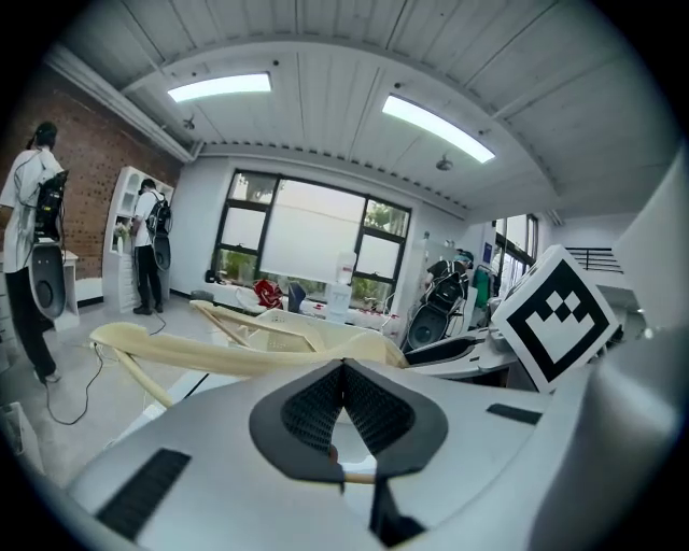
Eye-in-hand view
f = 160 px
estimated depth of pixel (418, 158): 1.979 m
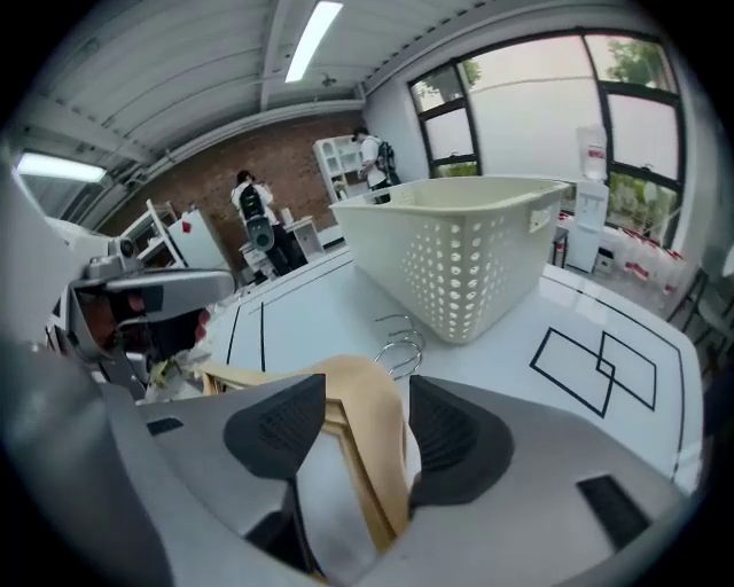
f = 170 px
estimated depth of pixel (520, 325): 0.164 m
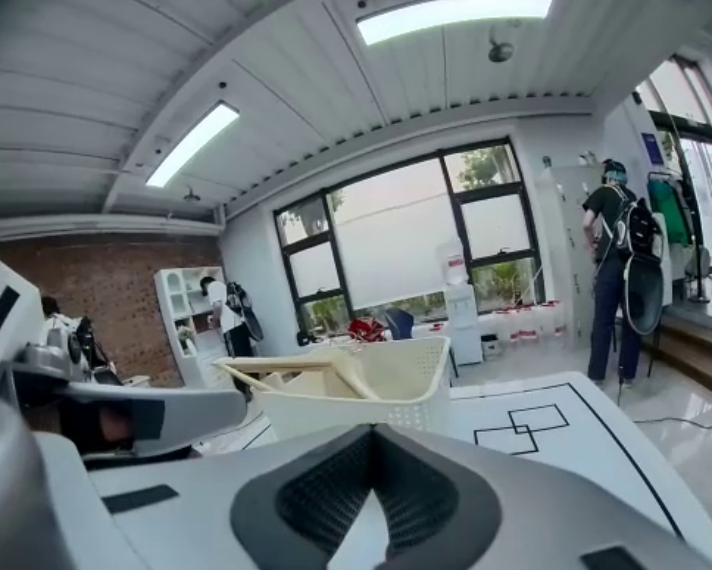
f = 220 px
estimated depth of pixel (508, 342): 2.087 m
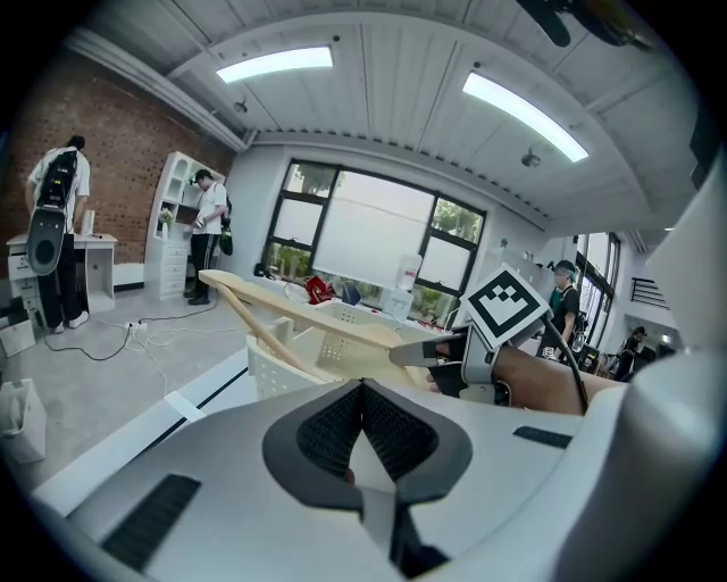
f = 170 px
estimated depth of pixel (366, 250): 2.787 m
